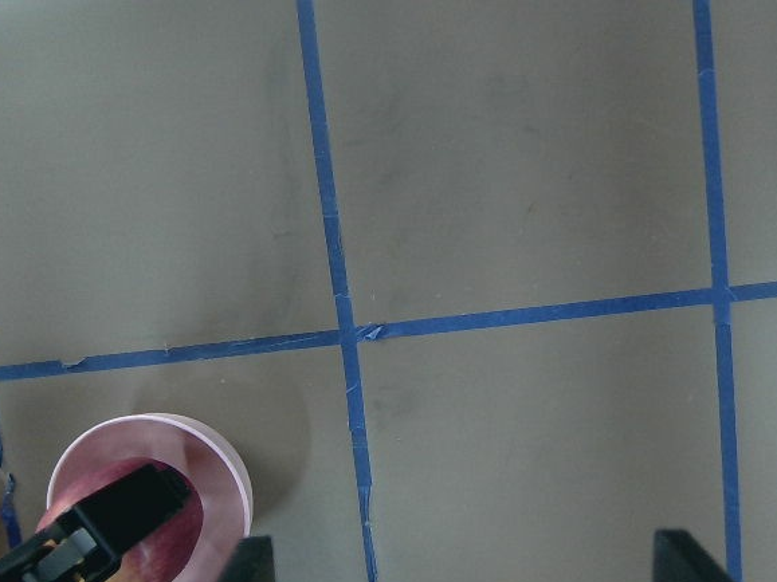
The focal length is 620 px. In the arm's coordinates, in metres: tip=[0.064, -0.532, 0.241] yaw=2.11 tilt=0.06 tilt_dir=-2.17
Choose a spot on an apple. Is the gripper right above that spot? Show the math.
Apple: at (159, 557)
Spot straight below the gripper: (445, 396)
Error right in the image ≈ -0.150 m
Error up in the image ≈ -0.066 m
Image right, in the arm's axes = (cos(yaw), sin(yaw)) = (cos(2.11), sin(2.11)) = (-0.513, 0.858)
Image up, in the arm's axes = (-sin(yaw), cos(yaw)) = (-0.858, -0.513)
Move = error right · image right + error up · image up = -0.150 · (-0.513, 0.858) + (-0.066) · (-0.858, -0.513) = (0.134, -0.095) m
Target = tip + move = (0.064, -0.532) + (0.134, -0.095) = (0.198, -0.627) m
Length of the move = √(0.134² + (-0.095)²) = 0.164 m
Lined up (within 0.02 m)? 0.164 ≥ 0.02, so no
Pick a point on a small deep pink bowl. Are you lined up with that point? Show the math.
Small deep pink bowl: at (179, 441)
Spot straight below the gripper: (445, 396)
Error right in the image ≈ -0.169 m
Error up in the image ≈ -0.023 m
Image right, in the arm's axes = (cos(yaw), sin(yaw)) = (cos(2.11), sin(2.11)) = (-0.513, 0.858)
Image up, in the arm's axes = (-sin(yaw), cos(yaw)) = (-0.858, -0.513)
Move = error right · image right + error up · image up = -0.169 · (-0.513, 0.858) + (-0.023) · (-0.858, -0.513) = (0.106, -0.133) m
Target = tip + move = (0.064, -0.532) + (0.106, -0.133) = (0.170, -0.665) m
Length of the move = √(0.106² + (-0.133)²) = 0.170 m
Lined up (within 0.02 m)? 0.170 ≥ 0.02, so no
